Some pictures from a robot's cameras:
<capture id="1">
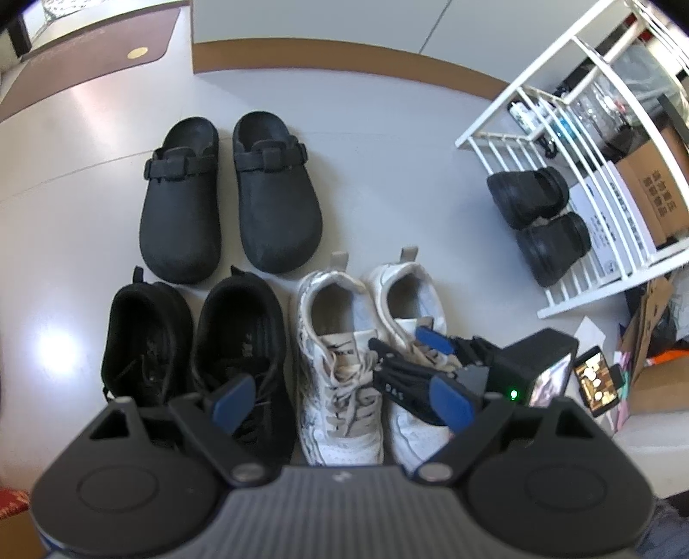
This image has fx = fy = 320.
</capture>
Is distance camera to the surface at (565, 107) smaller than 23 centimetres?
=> no
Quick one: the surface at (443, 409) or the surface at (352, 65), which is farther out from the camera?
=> the surface at (352, 65)
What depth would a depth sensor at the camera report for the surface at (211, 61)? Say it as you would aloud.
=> forty-seven centimetres
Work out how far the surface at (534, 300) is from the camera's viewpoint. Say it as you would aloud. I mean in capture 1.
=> fifty-five centimetres
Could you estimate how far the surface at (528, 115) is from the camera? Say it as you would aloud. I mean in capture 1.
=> sixty-nine centimetres
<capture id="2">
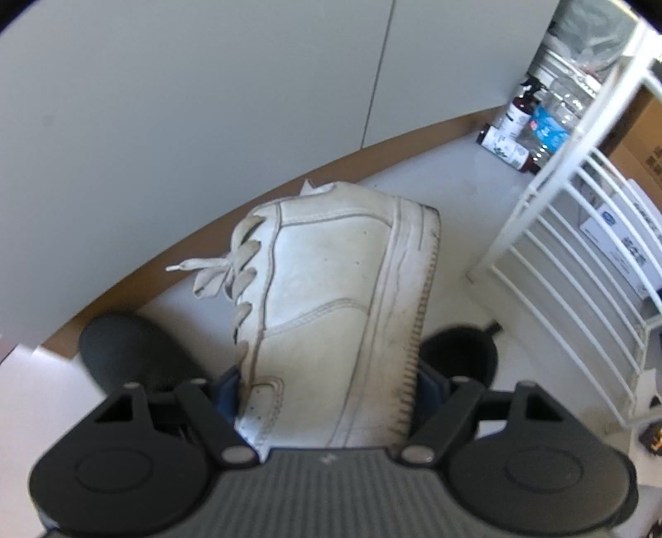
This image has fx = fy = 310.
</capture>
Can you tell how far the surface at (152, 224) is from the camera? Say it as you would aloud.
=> twenty-nine centimetres
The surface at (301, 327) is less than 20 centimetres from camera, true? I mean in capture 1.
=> no
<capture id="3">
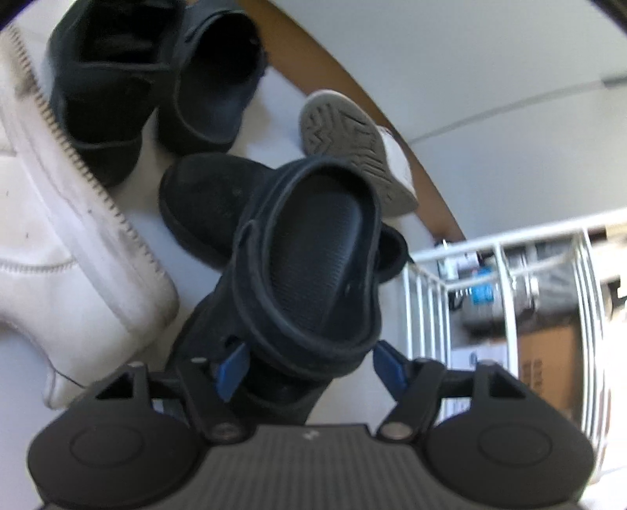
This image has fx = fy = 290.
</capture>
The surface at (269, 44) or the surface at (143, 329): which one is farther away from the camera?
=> the surface at (269, 44)
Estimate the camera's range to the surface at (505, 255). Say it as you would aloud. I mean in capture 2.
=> forty-six centimetres
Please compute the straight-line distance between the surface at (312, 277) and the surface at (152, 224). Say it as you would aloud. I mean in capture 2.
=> twenty-five centimetres
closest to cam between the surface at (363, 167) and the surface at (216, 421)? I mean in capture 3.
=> the surface at (216, 421)
